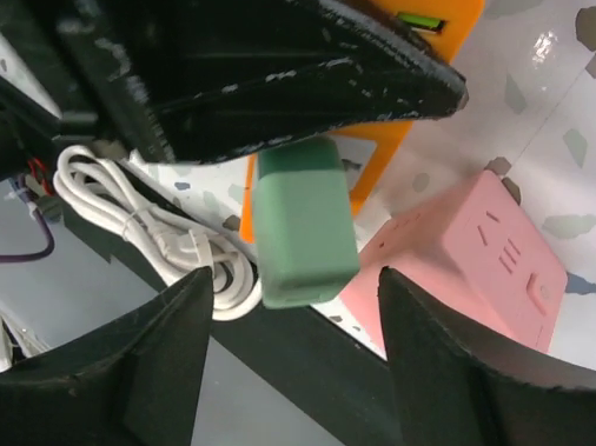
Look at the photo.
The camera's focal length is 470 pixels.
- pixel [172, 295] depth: 4.6 in
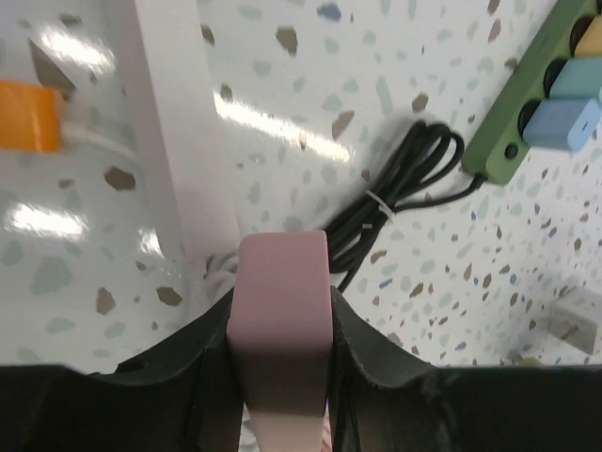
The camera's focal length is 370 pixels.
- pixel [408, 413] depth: 1.8 in
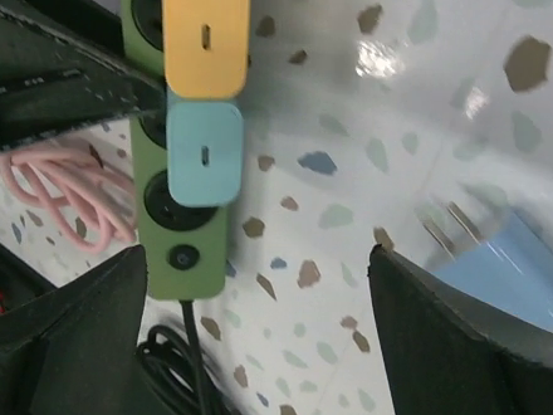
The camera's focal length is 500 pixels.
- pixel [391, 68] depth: 7.8 in
